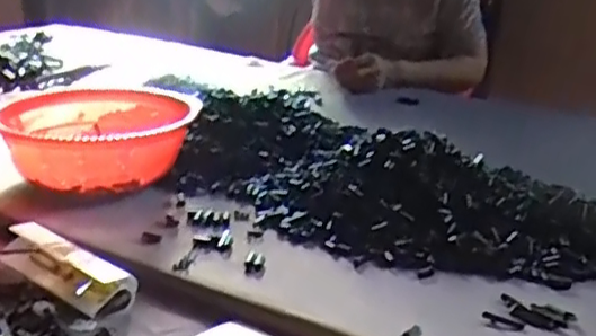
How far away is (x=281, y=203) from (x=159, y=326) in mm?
243

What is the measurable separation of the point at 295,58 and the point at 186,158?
94.0 centimetres

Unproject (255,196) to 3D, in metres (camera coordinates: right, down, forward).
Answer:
(-0.051, 0.034, 0.870)

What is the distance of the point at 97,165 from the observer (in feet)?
2.62

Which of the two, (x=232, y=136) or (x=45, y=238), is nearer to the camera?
(x=45, y=238)

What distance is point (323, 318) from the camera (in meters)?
0.62

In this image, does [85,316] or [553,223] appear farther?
[553,223]

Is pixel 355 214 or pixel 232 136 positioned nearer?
pixel 355 214

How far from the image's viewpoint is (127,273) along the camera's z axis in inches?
25.39

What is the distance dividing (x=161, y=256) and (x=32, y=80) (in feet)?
2.56

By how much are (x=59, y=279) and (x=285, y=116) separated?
19.32 inches

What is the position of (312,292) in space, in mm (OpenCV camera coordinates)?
(13, 113, 658)

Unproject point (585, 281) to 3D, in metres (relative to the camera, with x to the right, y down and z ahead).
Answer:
(0.275, 0.109, 0.701)

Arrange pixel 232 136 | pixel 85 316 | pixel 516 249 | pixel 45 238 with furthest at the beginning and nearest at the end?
1. pixel 232 136
2. pixel 516 249
3. pixel 45 238
4. pixel 85 316

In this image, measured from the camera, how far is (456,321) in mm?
623

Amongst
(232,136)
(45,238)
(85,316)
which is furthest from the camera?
(232,136)

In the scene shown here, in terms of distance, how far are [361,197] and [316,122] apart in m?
0.35

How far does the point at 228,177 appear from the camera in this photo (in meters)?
0.93

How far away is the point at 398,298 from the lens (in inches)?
25.84

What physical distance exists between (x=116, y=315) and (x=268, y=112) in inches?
19.16

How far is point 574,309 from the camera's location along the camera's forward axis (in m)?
0.65

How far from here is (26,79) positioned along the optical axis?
1.35 m

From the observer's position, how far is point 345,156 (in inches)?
33.84
